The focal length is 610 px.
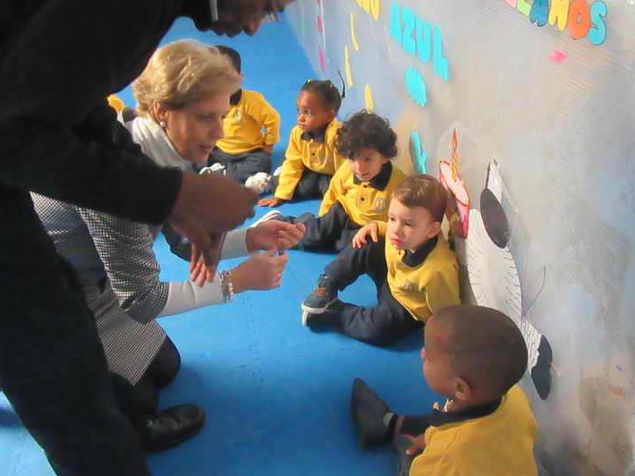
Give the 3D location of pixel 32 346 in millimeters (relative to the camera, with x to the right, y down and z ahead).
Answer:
(-403, 153, 880)

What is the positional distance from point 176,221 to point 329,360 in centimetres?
104

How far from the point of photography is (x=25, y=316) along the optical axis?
86 centimetres

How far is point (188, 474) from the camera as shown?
1.41 metres

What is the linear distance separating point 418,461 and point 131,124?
97cm

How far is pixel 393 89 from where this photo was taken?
81.2 inches

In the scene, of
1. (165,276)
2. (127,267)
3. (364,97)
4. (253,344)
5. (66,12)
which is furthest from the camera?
(364,97)

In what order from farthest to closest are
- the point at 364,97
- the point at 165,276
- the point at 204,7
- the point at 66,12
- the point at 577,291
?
1. the point at 364,97
2. the point at 165,276
3. the point at 577,291
4. the point at 204,7
5. the point at 66,12

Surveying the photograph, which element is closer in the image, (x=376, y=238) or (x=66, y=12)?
(x=66, y=12)

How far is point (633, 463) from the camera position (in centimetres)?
94

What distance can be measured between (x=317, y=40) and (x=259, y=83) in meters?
0.47

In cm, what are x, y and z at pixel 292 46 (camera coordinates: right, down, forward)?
(-18, -144, 449)

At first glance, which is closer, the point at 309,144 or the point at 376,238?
the point at 376,238

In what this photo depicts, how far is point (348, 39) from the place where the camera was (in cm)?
266

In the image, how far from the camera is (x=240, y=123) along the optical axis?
108 inches

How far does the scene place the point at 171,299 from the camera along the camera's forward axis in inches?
56.4

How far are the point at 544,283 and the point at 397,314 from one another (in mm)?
604

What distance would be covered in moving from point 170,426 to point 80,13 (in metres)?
1.12

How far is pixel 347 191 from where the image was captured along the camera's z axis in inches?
83.5

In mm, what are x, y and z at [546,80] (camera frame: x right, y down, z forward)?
(387, -265, 1007)

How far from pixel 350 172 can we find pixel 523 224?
959mm

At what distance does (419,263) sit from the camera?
1672mm

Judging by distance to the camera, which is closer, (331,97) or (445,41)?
(445,41)
